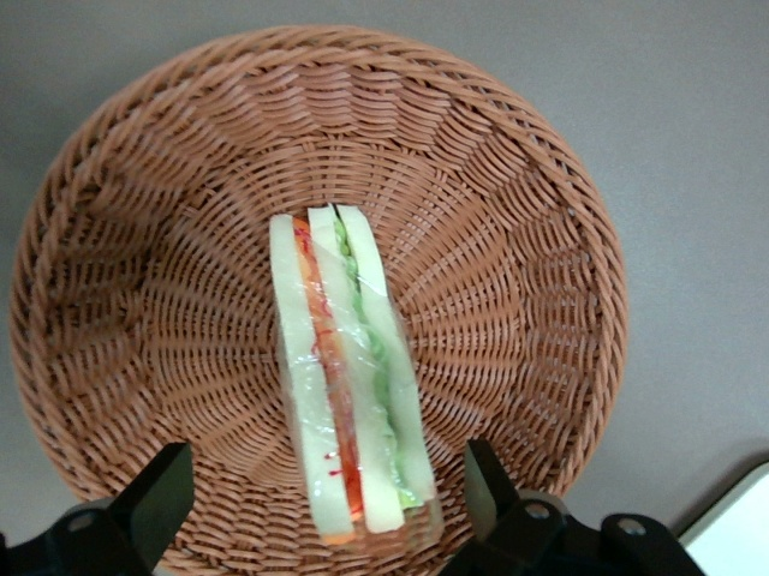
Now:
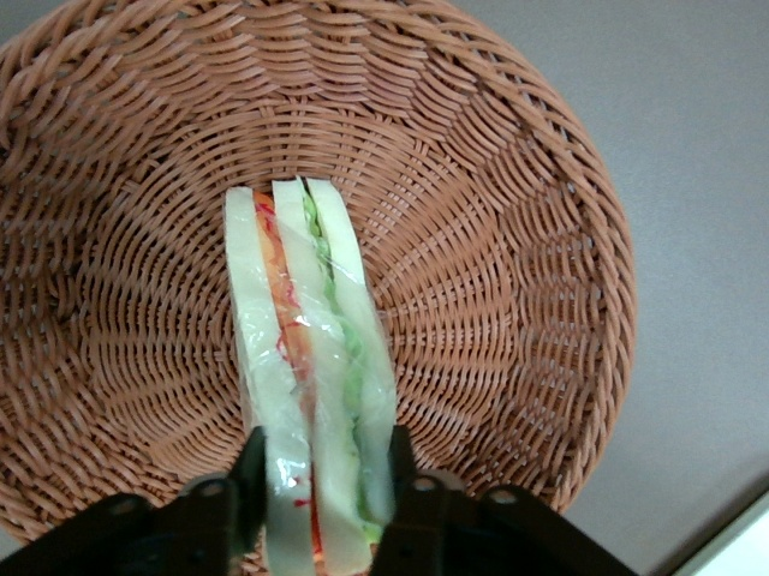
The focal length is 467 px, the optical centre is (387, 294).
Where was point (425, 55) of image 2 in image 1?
[448, 104]
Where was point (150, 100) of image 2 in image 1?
[213, 140]
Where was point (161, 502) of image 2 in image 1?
[213, 488]
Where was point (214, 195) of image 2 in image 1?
[262, 218]
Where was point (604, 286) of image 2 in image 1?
[600, 294]
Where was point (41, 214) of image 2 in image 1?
[118, 237]
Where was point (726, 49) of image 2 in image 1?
[701, 89]
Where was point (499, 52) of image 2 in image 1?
[511, 102]
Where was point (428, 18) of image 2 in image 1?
[452, 75]
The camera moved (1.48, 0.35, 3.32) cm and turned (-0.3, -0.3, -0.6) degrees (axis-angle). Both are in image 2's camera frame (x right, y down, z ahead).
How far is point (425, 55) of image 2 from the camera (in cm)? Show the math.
Same point in image 1: (448, 104)
Lens distortion: small
Corrected for the turn = (448, 104) rotated by (0.3, 0.3, 0.6) degrees = (453, 102)
Shift in y = 102 − 55 = 47 px
Pixels from centre = 102 − 294 = -192 px
Depth = (focal length × move down − pixels from centre × move ahead) / shift = (467 × 0.35 − (-192) × 3.32) / 47 = (163.45 − (-637.44)) / 47 = 800.89 / 47 = 17.0 cm
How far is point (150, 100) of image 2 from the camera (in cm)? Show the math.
Same point in image 1: (213, 140)
Lens distortion: small
Corrected for the turn = (213, 140) rotated by (0.3, 0.3, 0.6) degrees = (217, 136)
Shift in x = 217 − 150 = 67 px
Pixels from centre = 217 − 387 = -170 px
Depth = (focal length × move right − pixels from centre × move ahead) / shift = (467 × 1.48 − (-170) × 3.32) / 67 = (691.16 − (-564.4)) / 67 = 1255.56 / 67 = 18.7 cm
